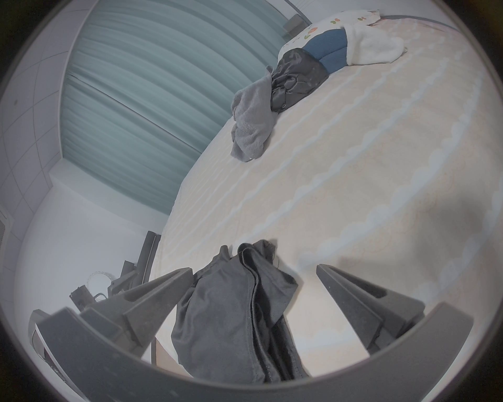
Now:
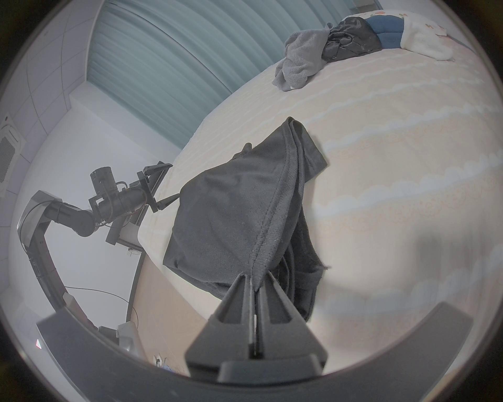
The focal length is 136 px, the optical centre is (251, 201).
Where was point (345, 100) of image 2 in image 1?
[311, 178]
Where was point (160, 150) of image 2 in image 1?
[148, 220]
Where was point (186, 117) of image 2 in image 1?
[165, 184]
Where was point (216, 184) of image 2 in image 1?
[205, 299]
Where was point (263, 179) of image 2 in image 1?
[246, 309]
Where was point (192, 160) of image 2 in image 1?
[178, 243]
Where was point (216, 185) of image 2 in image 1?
[205, 300]
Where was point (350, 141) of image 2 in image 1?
[327, 255]
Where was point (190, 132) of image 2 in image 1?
[172, 197]
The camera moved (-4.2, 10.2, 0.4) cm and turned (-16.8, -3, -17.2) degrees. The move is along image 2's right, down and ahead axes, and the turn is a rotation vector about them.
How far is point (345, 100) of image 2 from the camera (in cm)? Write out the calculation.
In image 1: (311, 178)
Lens distortion: too large to triangulate
Depth ≈ 14.8 cm
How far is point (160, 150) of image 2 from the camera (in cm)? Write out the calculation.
In image 1: (148, 220)
Lens distortion: too large to triangulate
Depth ≈ 212.0 cm
